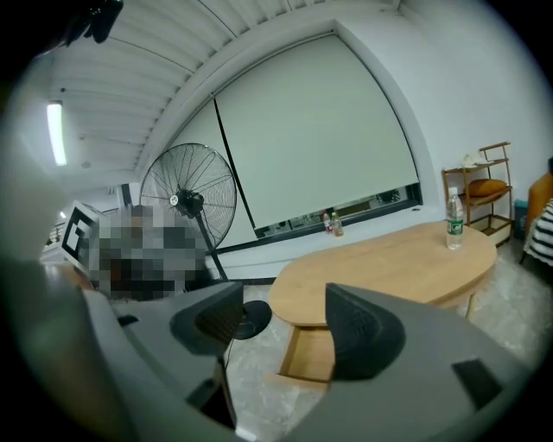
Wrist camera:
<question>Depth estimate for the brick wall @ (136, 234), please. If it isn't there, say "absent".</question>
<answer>absent</answer>
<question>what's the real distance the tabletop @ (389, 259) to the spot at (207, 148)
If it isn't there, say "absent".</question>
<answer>115.5 cm</answer>
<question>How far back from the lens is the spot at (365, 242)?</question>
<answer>68.1 cm</answer>
